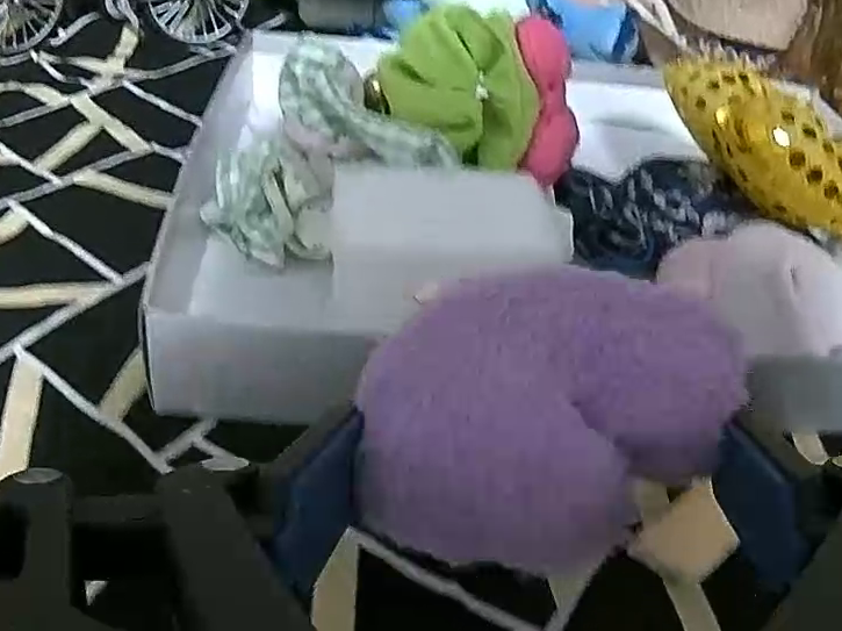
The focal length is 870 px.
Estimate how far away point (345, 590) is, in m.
0.190
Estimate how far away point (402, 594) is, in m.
0.194
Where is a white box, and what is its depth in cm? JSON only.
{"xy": [237, 338], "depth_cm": 21.4}
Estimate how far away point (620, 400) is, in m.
0.136
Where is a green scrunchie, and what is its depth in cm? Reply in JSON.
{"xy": [457, 76], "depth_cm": 30.6}
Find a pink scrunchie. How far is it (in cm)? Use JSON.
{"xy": [540, 44], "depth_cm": 30.7}
